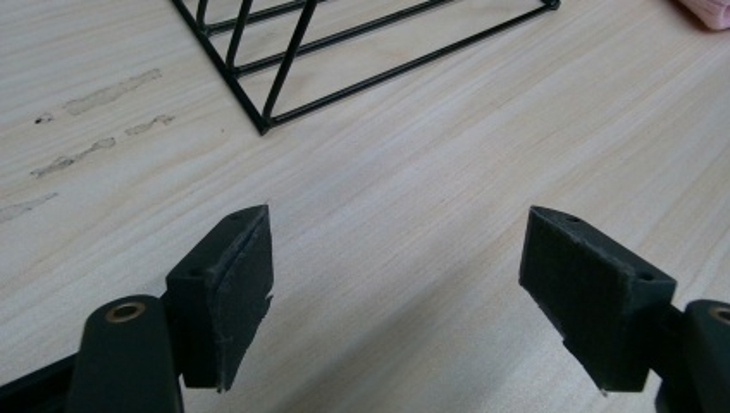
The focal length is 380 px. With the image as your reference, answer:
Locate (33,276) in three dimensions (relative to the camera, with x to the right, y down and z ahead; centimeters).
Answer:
(-10.8, 2.3, 12.1)

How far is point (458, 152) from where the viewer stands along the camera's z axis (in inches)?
6.49

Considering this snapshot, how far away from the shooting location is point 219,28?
0.180 metres

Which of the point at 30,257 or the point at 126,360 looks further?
the point at 30,257

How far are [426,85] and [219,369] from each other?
0.154 meters

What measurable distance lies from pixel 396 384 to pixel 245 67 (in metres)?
0.145

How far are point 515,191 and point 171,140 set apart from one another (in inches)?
5.67

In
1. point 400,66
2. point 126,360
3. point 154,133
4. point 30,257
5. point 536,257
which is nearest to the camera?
point 126,360

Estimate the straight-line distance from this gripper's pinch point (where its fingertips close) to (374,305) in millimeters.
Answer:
32

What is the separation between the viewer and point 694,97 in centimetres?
20.2

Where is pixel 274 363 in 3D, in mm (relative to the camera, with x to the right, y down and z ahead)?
(-29, 50, 118)

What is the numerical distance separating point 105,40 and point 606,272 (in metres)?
0.211

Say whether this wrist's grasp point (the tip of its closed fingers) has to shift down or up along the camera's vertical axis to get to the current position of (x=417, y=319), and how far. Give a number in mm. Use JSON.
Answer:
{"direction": "down", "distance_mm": 32}

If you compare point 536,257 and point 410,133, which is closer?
point 536,257

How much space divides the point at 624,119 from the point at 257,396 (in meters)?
0.207

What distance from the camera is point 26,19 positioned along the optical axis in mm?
170

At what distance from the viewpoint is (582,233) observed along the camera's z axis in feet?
0.264

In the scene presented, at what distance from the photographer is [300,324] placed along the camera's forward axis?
0.125 metres

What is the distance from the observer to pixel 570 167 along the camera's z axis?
169mm

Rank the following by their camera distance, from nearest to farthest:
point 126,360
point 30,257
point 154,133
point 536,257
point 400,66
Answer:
1. point 126,360
2. point 536,257
3. point 30,257
4. point 154,133
5. point 400,66

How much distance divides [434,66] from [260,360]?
0.505ft

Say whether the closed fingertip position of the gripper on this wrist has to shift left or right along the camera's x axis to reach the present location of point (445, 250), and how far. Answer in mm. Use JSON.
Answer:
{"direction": "right", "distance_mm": 21}

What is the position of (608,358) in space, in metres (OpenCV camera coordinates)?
(0.046, 0.029, 0.071)

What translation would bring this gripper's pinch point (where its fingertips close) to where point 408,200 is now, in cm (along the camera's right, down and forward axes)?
(0.8, -1.0, 3.7)

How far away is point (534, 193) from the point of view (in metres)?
0.160

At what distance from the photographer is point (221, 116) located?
0.158 metres
